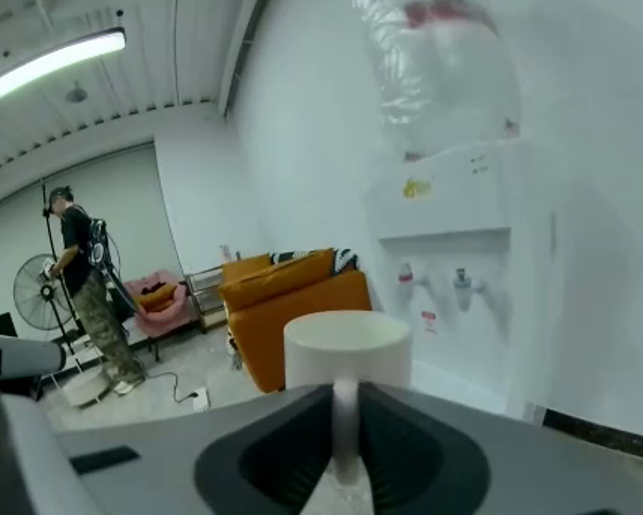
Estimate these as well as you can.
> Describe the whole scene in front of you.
My gripper is holding a white mug by its handle, close to a white water dispenser with two taps and a plastic-wrapped bottle on top. Behind it are an orange padded piece of furniture, a pink chair and a large fan in a white-walled room. On the left, a person in a cap, dark shirt and camouflage trousers stands by a tall pole, wearing equipment on their back.
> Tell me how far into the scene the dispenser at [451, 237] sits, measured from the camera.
1.0 ft.
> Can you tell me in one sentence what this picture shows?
A gripper holds a white mug by its handle in front of a white water dispenser, with a person standing in the room behind.
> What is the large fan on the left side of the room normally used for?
Blowing air to cool people
